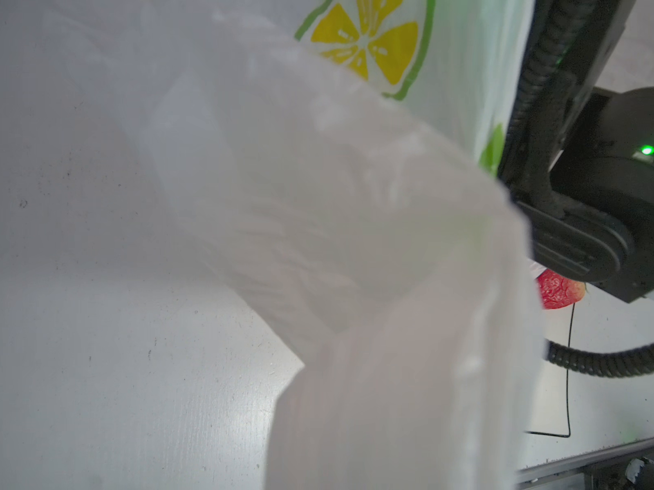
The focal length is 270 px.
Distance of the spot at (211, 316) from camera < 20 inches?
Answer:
yes
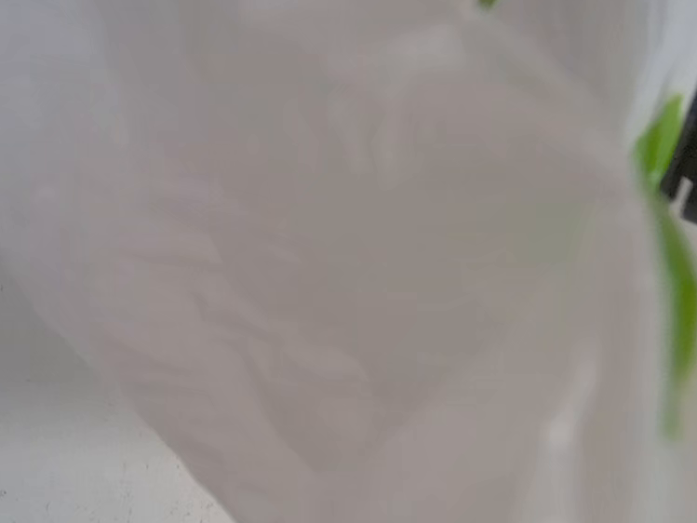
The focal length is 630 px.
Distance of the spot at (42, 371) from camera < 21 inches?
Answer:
yes
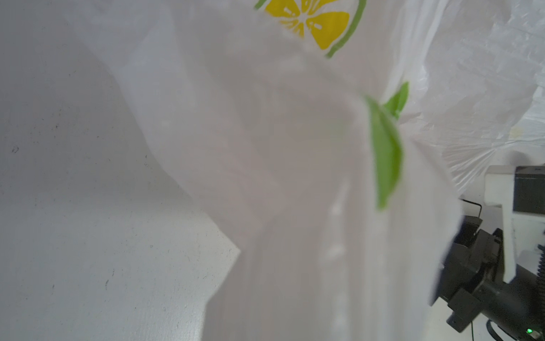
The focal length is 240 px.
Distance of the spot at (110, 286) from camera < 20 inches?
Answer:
yes
